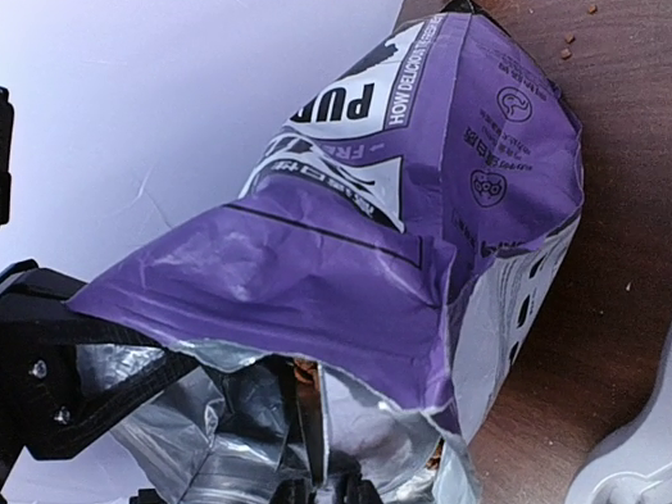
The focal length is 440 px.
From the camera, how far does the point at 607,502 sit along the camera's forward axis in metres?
0.140

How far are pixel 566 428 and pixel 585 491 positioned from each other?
0.068 meters

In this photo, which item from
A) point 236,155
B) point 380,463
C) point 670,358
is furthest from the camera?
point 236,155

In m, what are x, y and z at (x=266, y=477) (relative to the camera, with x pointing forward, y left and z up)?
(0.171, 0.030, -0.099)

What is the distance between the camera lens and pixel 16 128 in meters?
0.389

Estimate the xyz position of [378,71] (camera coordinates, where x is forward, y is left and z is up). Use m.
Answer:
(0.202, -0.022, 0.089)

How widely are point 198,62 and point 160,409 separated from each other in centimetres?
44.1

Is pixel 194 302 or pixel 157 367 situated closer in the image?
pixel 194 302

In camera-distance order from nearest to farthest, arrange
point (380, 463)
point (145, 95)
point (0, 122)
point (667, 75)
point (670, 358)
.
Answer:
point (380, 463) < point (0, 122) < point (670, 358) < point (667, 75) < point (145, 95)

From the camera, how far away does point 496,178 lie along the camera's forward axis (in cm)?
17.9

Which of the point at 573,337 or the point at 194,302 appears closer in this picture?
the point at 194,302

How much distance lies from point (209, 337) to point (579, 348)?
212 mm

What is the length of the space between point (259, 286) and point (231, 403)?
0.337 ft

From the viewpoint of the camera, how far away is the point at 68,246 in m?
0.445

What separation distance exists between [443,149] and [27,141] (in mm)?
465

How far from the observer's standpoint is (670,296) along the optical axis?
0.183 meters

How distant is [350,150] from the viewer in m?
0.171

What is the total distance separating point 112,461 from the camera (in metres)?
0.506

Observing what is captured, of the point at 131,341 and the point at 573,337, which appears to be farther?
the point at 573,337

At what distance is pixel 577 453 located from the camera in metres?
0.198

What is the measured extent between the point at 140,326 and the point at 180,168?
42.2 cm

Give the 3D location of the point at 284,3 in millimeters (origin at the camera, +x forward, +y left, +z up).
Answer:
(517, 67, 334)

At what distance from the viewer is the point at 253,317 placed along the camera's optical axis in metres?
0.102
